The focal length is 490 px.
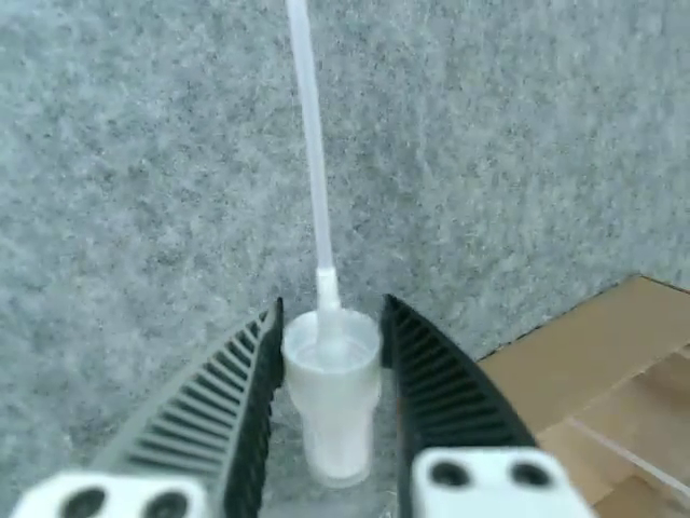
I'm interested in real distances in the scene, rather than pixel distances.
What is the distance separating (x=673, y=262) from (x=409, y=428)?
0.867 ft

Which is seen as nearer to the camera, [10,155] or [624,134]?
[10,155]

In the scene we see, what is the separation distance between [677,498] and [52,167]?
0.379 m

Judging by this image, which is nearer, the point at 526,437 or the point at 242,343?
the point at 526,437

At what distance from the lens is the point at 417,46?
0.188 meters

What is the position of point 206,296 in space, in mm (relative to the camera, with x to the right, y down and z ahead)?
(-50, 13, 175)

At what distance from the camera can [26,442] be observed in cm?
16.3

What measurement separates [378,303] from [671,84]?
0.194 meters

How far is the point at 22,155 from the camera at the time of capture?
0.145 m

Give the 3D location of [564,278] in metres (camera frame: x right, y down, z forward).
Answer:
(0.112, 0.009, 0.248)

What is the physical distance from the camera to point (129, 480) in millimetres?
73

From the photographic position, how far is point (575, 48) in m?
0.219

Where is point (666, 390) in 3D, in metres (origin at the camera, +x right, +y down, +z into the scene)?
(0.184, 0.074, 0.279)

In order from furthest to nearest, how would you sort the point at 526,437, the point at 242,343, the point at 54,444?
the point at 54,444, the point at 242,343, the point at 526,437

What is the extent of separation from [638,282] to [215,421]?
24.8cm

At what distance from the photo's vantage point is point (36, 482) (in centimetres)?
16.6

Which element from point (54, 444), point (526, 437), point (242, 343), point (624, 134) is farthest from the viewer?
point (624, 134)

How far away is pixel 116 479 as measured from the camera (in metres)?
0.073

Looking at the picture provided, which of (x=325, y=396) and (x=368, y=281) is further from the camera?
(x=368, y=281)

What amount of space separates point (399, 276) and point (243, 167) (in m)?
0.080

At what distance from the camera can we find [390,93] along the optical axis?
18.7 cm

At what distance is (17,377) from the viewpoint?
0.157 metres

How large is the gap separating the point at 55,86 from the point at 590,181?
22.9cm
